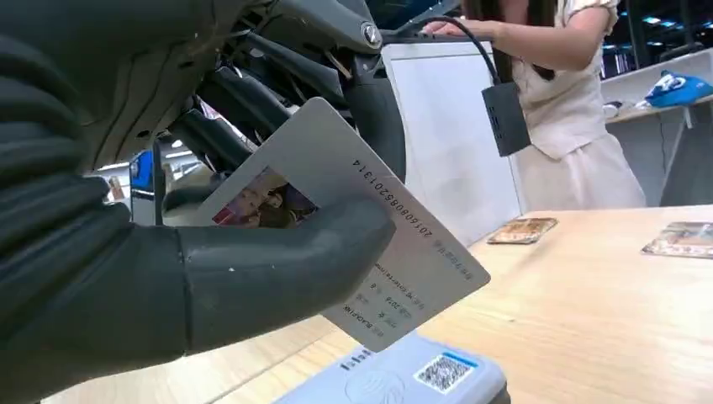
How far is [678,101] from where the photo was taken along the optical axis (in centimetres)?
186.6

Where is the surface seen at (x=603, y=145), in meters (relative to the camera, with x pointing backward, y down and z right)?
(-0.724, -0.128, 0.479)

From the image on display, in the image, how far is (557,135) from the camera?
2.414 feet

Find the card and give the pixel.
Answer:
[414,247]

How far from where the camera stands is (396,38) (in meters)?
0.397

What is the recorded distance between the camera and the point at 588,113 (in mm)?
735

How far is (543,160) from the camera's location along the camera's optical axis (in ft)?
2.432

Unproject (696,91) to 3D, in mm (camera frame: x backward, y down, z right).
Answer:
(-1839, -600, 1696)

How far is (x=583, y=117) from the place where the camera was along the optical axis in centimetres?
73.4

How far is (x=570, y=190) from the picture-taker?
71.2 centimetres

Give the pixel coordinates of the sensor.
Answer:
[404, 374]

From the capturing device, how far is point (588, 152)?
716 mm
